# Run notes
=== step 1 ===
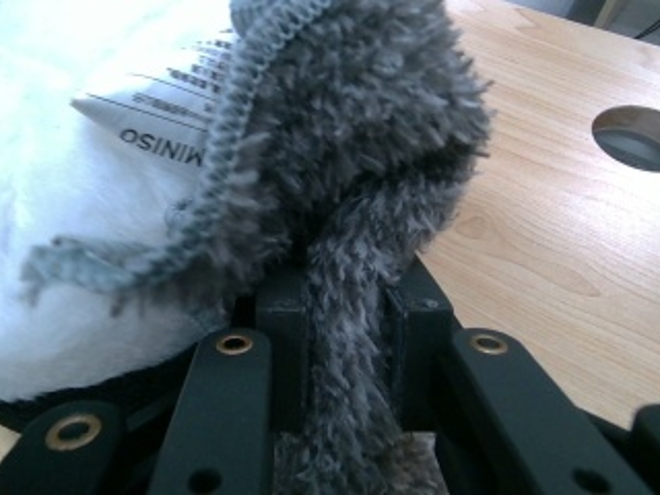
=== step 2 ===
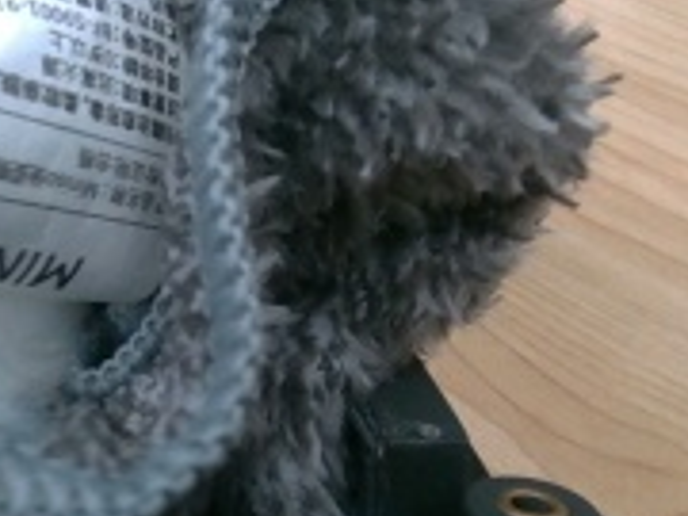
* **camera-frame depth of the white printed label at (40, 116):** 76 millimeters
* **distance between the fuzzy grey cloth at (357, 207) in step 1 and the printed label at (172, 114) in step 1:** 37 millimeters
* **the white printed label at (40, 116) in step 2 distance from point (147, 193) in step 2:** 13 millimeters
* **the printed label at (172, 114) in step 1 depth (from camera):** 76 millimeters
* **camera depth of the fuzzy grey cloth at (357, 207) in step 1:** 83 millimeters
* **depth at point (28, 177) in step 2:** 76 millimeters
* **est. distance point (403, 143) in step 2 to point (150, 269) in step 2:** 28 millimeters
